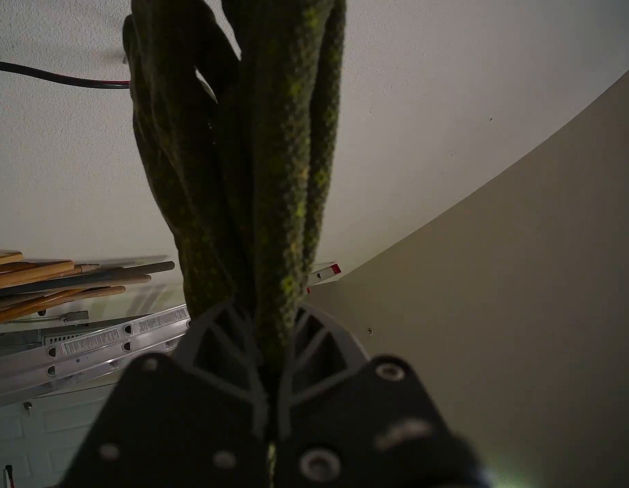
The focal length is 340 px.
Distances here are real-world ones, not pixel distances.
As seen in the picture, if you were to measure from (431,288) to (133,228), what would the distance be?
6.071 ft

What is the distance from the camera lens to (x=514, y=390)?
1912 millimetres

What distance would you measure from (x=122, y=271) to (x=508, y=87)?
147.9 centimetres

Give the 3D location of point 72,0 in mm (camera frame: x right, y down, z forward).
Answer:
(-342, -347, 362)

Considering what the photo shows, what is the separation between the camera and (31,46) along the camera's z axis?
1.271ft

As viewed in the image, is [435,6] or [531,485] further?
[531,485]

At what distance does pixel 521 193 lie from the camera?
1800 millimetres

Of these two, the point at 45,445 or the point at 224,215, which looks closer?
the point at 224,215

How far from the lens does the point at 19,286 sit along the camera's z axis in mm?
857

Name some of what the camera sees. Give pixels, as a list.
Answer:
- gloves (260, 113)

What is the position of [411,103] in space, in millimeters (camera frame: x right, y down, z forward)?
(290, -403, 951)

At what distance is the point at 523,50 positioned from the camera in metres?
0.915

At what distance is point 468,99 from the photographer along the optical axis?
3.436 feet

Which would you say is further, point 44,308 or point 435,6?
point 44,308

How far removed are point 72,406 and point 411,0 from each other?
11.359 ft

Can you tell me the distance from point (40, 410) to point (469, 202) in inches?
140.49

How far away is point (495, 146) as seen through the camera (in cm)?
149.5

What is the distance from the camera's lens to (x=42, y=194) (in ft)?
2.196
